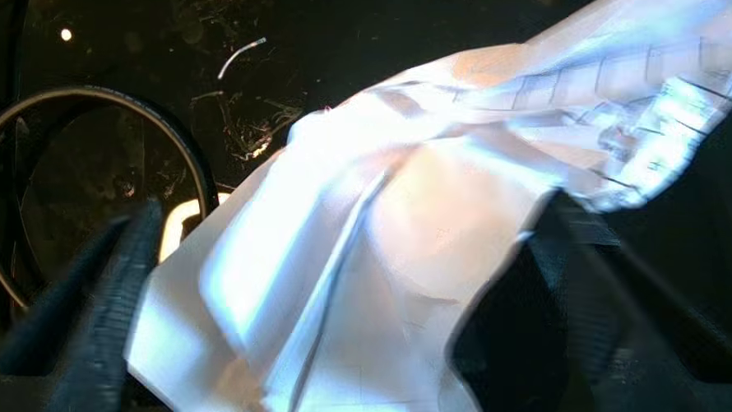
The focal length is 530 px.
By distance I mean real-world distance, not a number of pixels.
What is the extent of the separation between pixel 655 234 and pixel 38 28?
0.208 m

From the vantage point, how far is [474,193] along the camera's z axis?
111 millimetres

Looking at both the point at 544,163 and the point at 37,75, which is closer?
the point at 544,163

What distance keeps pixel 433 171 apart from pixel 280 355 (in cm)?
5.2

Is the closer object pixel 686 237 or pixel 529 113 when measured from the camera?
pixel 529 113

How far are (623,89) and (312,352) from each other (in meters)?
0.086

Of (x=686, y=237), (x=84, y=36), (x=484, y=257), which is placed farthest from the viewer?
(x=84, y=36)

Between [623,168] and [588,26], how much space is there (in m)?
0.030

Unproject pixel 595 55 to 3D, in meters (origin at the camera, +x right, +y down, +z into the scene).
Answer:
(0.047, -0.031, 0.115)

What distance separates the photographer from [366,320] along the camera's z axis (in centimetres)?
11.4

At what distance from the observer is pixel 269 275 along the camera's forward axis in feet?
0.369

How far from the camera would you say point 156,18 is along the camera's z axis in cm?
16.8

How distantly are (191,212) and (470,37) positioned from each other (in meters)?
0.102

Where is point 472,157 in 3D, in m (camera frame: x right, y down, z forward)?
(0.022, -0.010, 0.113)

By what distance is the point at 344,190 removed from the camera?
11.7cm

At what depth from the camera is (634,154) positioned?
11.4cm

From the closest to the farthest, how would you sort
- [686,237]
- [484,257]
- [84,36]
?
[484,257], [686,237], [84,36]

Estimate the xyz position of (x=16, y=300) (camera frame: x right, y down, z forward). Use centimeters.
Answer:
(-13.3, 3.6, 18.2)

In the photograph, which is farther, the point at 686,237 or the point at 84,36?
the point at 84,36

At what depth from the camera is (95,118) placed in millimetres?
175

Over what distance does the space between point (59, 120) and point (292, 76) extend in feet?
0.293

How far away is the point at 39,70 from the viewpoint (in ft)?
0.584

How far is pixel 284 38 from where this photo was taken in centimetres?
16.0
